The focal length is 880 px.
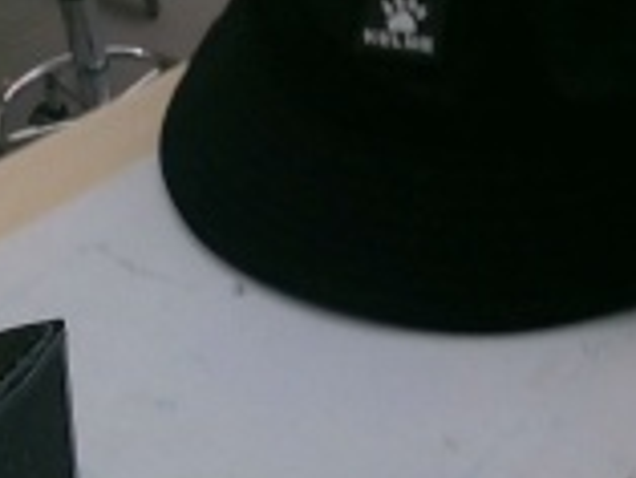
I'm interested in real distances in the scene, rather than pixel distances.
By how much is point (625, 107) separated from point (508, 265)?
0.214ft

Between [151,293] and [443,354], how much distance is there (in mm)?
112

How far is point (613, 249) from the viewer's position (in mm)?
312

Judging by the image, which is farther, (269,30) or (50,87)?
(50,87)

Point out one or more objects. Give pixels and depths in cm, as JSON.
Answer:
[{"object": "hat", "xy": [504, 74], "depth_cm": 30.4}]

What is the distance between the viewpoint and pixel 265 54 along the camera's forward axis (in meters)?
0.354

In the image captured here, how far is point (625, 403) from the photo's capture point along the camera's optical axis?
0.290 m

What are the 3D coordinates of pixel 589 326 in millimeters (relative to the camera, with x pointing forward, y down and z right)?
(316, 32, 97)

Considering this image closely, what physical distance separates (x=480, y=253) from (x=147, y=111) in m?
0.208

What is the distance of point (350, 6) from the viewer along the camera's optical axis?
31.5 cm

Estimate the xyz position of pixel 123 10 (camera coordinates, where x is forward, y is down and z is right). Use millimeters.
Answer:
(1780, -446, -384)

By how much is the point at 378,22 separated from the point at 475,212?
0.074 m

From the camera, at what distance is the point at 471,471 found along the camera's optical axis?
27.1 cm

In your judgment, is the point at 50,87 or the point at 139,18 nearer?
the point at 50,87

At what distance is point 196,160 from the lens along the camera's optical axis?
37.2 centimetres

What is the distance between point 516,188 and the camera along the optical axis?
31.6 cm

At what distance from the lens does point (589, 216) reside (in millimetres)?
313

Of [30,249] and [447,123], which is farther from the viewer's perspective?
[30,249]
